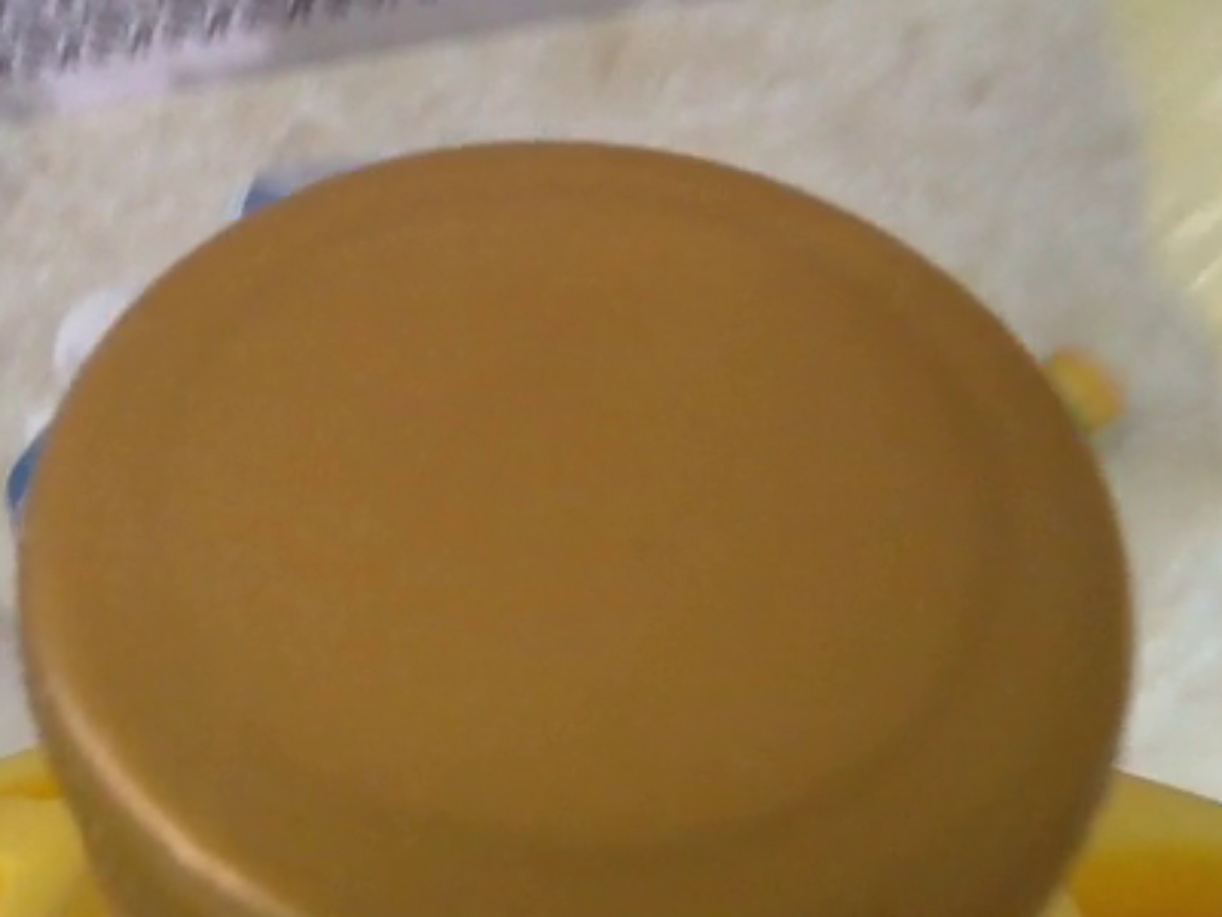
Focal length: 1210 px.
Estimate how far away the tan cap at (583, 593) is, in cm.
5.2
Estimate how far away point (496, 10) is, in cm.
66.0
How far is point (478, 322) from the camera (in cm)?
5.9
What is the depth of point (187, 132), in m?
0.751
